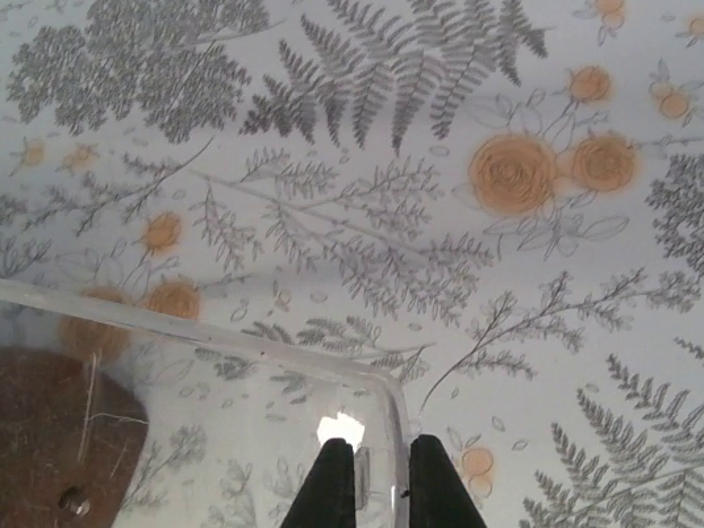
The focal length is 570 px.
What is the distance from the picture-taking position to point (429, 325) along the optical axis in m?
0.252

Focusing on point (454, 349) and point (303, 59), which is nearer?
point (454, 349)

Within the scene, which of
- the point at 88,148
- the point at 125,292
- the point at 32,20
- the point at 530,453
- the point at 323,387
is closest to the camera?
the point at 530,453

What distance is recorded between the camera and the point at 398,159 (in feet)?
0.894

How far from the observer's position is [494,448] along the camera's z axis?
0.236 m

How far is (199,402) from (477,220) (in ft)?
0.500

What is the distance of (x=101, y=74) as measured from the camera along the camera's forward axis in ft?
1.040

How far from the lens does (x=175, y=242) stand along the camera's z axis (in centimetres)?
28.6

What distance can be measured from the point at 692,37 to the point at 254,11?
220 mm

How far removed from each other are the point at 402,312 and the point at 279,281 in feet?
0.198

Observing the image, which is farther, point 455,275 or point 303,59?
point 303,59

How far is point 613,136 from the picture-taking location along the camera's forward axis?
255 millimetres

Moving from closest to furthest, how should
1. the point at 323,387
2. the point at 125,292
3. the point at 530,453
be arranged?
the point at 530,453
the point at 323,387
the point at 125,292

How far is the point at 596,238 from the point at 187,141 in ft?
0.679

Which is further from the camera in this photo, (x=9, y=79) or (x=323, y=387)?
(x=9, y=79)

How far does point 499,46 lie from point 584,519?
0.716 ft

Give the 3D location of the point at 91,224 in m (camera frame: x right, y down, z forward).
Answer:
(-0.134, -0.020, 0.297)

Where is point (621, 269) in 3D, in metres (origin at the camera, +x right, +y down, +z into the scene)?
(0.118, 0.002, 0.241)

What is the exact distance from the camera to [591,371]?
0.770ft

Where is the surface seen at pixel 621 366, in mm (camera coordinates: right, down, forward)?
(114, 43, 233)

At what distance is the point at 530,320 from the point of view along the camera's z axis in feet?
0.801

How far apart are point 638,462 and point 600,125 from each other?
0.149 meters

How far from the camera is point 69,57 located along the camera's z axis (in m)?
0.324
